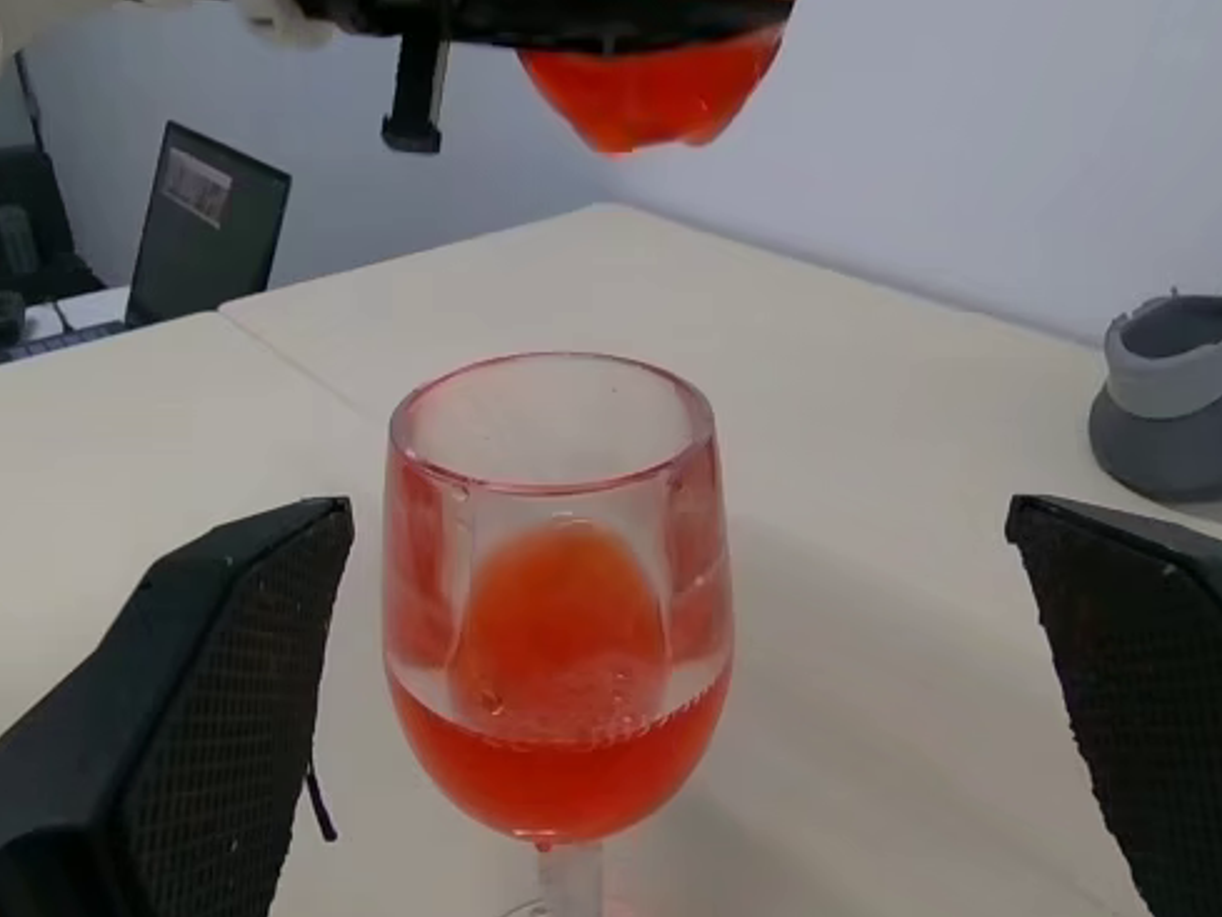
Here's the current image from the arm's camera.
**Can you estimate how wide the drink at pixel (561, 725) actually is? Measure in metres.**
0.054 m.

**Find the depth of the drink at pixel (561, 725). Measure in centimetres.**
17.2 cm.

